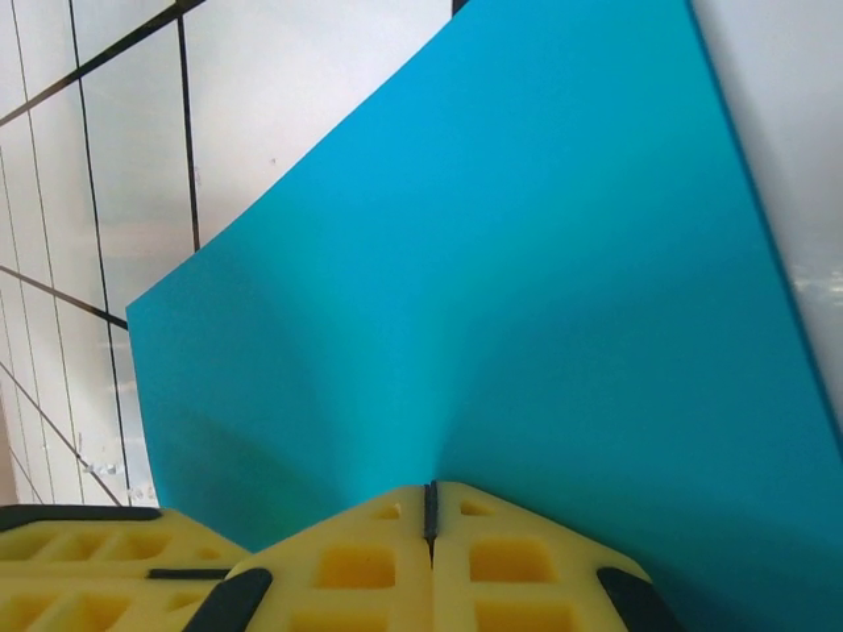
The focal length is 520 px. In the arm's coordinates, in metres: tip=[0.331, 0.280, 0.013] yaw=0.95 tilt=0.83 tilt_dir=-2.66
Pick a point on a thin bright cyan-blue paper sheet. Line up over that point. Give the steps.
Thin bright cyan-blue paper sheet: pixel (510, 289)
Where the gripper would land: (441, 508)
Error right in the picture ≈ 0.016 m
Error up in the picture ≈ 0.041 m
Picture right, in the arm's axes = (cos(yaw), sin(yaw)) = (cos(0.95), sin(0.95)) = (0.582, 0.813)
Picture up, in the arm's axes = (-sin(yaw), cos(yaw)) = (-0.813, 0.582)
Move = error right × picture right + error up × picture up = 0.016 × (0.582, 0.813) + 0.041 × (-0.813, 0.582) = (-0.024, 0.037) m
Target = tip + move = (0.331, 0.280) + (-0.024, 0.037) = (0.307, 0.317) m
Length of the move = √((-0.024)² + 0.037²) = 0.044 m
Lined up before moving (within 0.02 m)? 0.044 ≥ 0.02, so no
